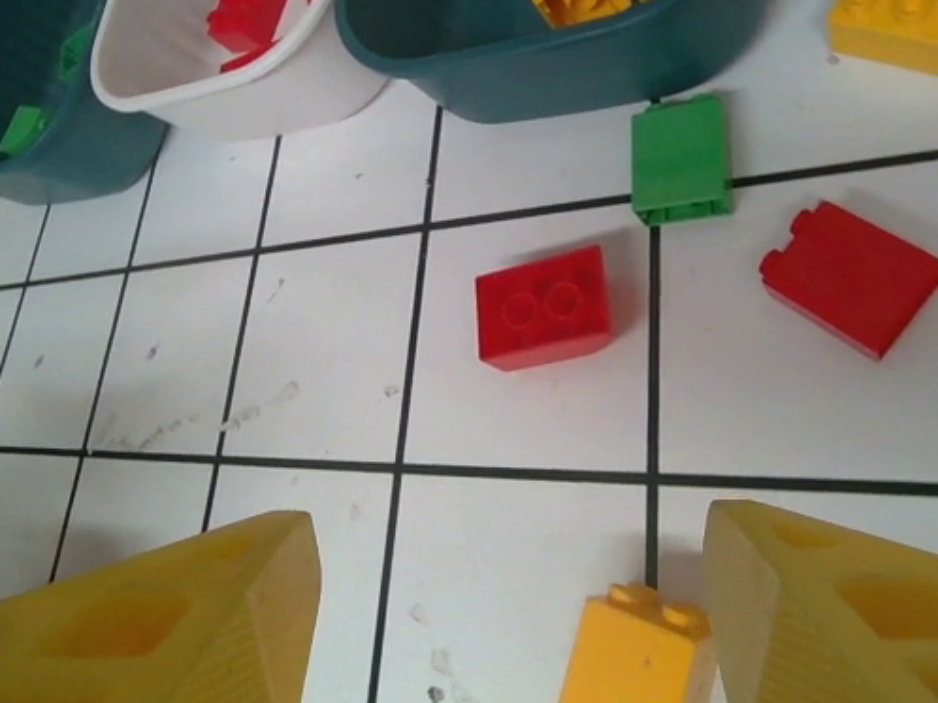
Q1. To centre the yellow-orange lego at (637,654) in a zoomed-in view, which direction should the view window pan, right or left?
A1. right

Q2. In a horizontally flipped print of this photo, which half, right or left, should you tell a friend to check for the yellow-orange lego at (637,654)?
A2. left

